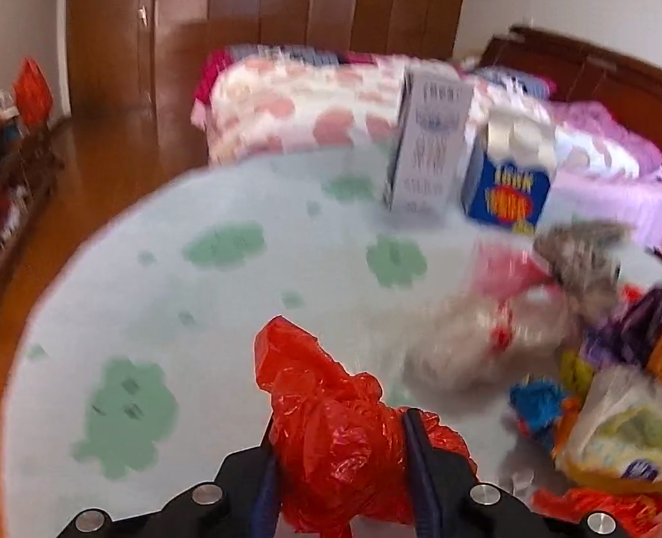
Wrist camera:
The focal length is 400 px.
nearer to lens (the spot at (259, 212) / the spot at (359, 434)): the spot at (359, 434)
extra depth of the spot at (572, 83) over the spot at (414, 186): 65.4 in
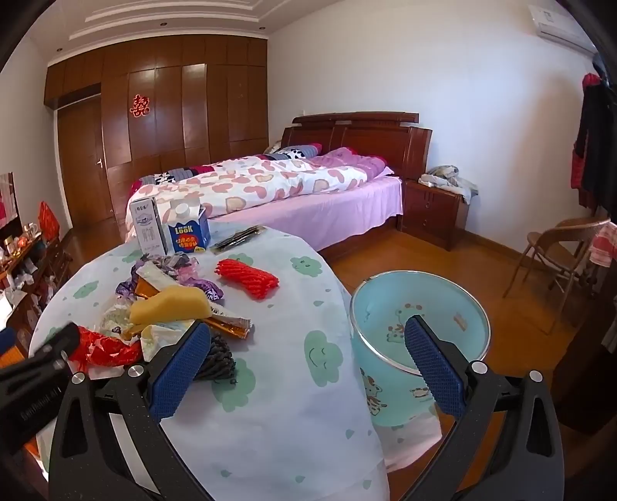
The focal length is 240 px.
nearer to lens (the spot at (498, 290) / the spot at (423, 160)): the spot at (498, 290)
extra depth of the spot at (489, 273) over the spot at (372, 391): 43.2 in
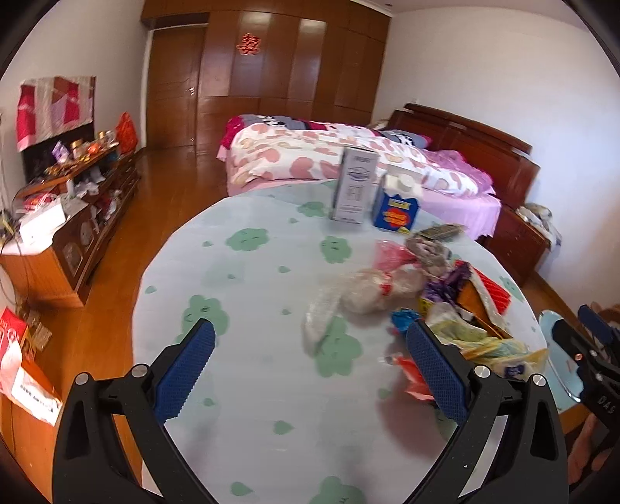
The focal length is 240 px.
nearer to lens (the spot at (376, 87) / the spot at (501, 172)): the spot at (501, 172)
extra depth of the spot at (512, 215) over the spot at (259, 252): 43.8 in
